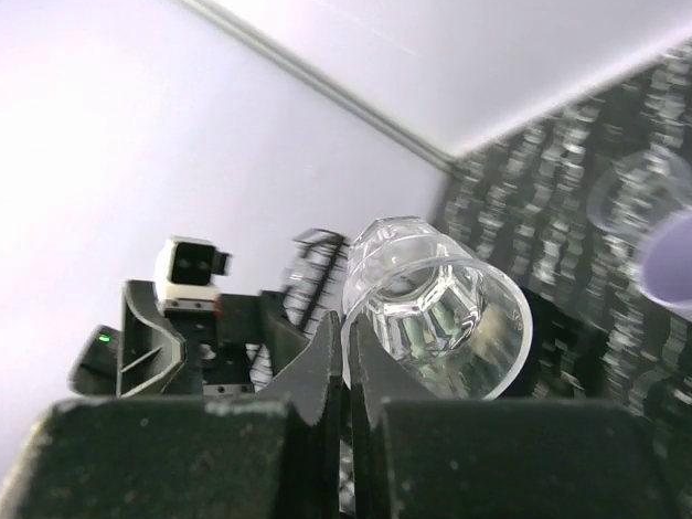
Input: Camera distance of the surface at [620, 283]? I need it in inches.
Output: 18.2 inches.
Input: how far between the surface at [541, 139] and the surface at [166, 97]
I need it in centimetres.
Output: 71.3 centimetres.
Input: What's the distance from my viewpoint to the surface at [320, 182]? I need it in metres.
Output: 0.962 metres.
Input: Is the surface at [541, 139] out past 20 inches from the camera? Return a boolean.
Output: True
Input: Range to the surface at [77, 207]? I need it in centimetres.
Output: 79.7 centimetres.
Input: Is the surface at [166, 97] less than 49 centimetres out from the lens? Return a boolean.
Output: False
